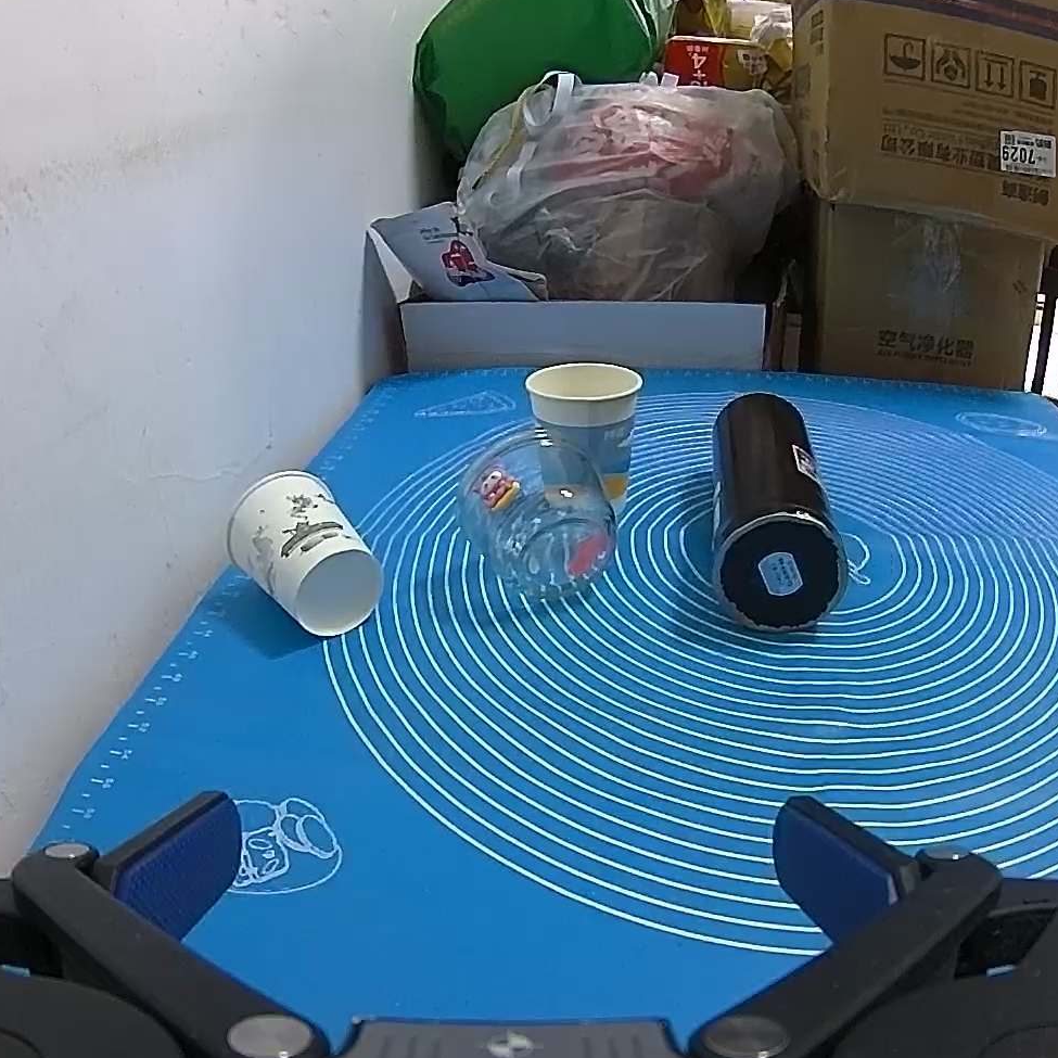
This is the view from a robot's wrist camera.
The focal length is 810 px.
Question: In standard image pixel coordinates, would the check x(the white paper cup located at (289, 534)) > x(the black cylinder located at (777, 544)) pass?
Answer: No.

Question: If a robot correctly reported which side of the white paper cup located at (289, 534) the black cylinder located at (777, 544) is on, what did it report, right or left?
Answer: Right.

